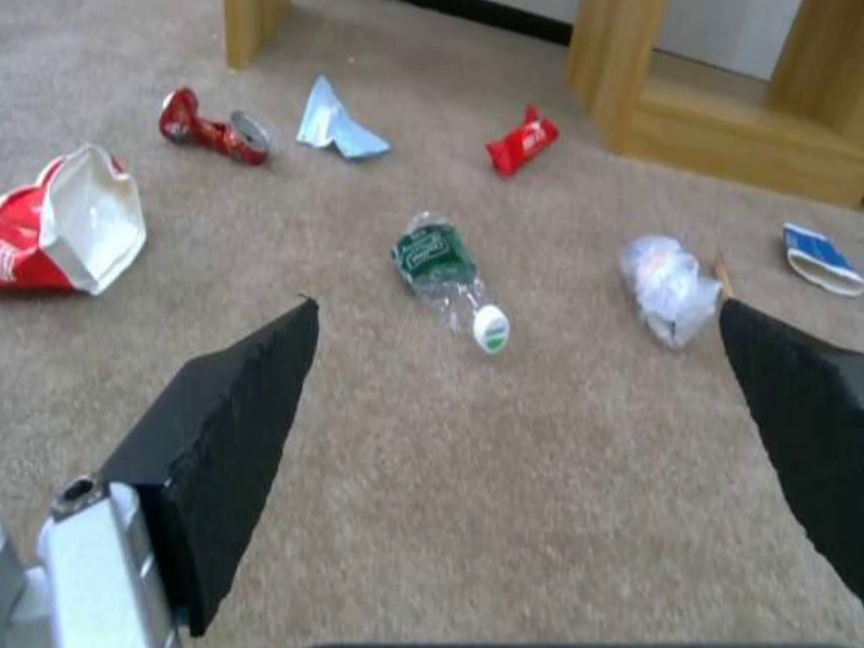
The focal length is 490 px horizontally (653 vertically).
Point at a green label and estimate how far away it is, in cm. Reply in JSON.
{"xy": [430, 252], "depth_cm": 50.8}
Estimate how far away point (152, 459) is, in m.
0.07
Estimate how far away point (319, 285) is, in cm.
48.6
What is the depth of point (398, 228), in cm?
58.8
